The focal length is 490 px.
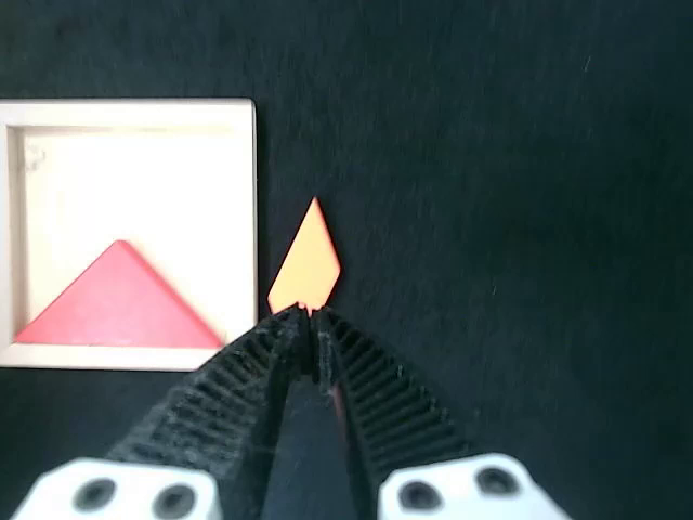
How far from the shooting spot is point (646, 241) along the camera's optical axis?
229 millimetres

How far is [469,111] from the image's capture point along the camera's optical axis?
0.227 m

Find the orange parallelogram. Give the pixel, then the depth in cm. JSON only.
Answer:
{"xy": [306, 263], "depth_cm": 22.1}

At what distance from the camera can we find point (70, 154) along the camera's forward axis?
0.747ft

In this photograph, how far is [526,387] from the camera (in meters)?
0.232

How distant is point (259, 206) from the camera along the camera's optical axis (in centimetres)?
22.9

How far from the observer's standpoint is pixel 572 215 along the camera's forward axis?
0.228 meters

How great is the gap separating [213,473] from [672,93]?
0.252 meters

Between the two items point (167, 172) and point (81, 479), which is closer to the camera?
point (81, 479)

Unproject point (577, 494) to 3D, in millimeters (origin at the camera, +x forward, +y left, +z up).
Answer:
(234, -113, -115)

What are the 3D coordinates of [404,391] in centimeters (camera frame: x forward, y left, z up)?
(10.0, -1.3, -2.8)

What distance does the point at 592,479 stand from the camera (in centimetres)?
23.4

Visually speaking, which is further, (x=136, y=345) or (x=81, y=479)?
(x=136, y=345)

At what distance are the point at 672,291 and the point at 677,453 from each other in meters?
0.078

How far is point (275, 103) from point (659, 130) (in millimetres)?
177

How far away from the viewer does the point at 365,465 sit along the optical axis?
3.20 inches

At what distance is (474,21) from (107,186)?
0.185 metres
